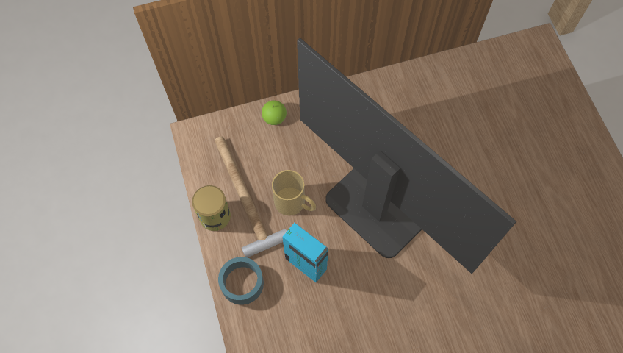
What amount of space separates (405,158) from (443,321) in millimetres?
427

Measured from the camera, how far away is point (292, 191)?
1.59 meters

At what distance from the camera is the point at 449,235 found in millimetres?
1368

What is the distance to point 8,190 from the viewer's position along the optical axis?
2.37 meters

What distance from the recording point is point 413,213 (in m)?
1.43

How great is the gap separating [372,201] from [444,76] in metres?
0.44

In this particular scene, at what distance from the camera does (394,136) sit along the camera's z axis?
1.24m

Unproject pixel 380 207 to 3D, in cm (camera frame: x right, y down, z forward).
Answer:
(15.5, 6.8, 147.8)

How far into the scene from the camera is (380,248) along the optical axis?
5.025 feet

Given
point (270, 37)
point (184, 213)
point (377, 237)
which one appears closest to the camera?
point (377, 237)

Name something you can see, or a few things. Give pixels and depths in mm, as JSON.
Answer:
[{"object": "monitor", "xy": [393, 173], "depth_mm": 1312}, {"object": "mug", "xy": [290, 189], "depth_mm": 1596}, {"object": "hammer", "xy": [247, 205], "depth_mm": 1557}, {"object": "box", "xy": [305, 252], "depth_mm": 1366}]

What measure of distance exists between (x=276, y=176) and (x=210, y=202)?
159 millimetres

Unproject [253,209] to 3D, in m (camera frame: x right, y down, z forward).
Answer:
(-0.135, 0.078, 1.554)

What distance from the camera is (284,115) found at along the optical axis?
1.64 metres

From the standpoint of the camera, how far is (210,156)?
5.366 feet

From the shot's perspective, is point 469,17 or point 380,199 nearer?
point 380,199

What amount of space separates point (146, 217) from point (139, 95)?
0.50m

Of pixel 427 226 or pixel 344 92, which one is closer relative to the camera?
pixel 344 92
